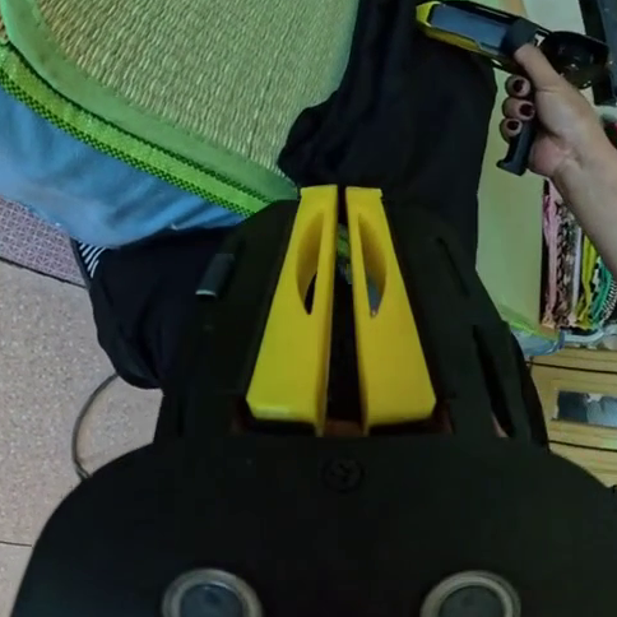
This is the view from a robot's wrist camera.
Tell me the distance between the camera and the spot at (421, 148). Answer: Estimated at 44.3 centimeters.
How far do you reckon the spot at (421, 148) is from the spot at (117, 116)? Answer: The distance is about 39.3 centimeters.
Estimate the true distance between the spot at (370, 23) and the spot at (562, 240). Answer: Best guess: 137.8 centimeters.
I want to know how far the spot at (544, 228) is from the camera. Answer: Looks like 131.0 centimeters.
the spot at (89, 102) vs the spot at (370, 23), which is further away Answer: The spot at (370, 23) is the more distant one.
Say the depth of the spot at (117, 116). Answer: Its depth is about 19.1 centimeters.
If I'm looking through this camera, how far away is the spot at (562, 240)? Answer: I'd estimate 125.8 centimeters.
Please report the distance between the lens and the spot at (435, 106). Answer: 45.8 centimeters from the camera.
